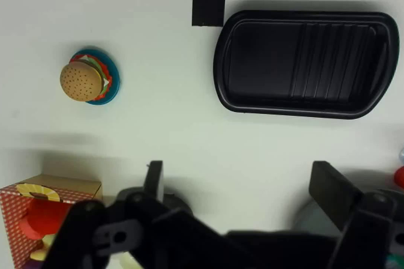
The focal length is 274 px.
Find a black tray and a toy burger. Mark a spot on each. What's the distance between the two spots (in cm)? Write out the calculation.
Black tray: pixel (259, 64), depth ≈ 44.3 cm
Toy burger: pixel (82, 80), depth ≈ 44.0 cm
Gap in the image plane ≈ 28.7 cm
Depth gap = 44.3 - 44.0 = 0.3 cm
Distance = sqrt(gap in the image plane^2 + depth gap^2) = sqrt(28.7^2 + 0.3^2) = 28.7 cm
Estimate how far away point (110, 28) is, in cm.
46.4
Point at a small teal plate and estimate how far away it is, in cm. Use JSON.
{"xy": [114, 84], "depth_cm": 49.0}
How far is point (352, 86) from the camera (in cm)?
43.6
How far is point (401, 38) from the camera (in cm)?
40.2
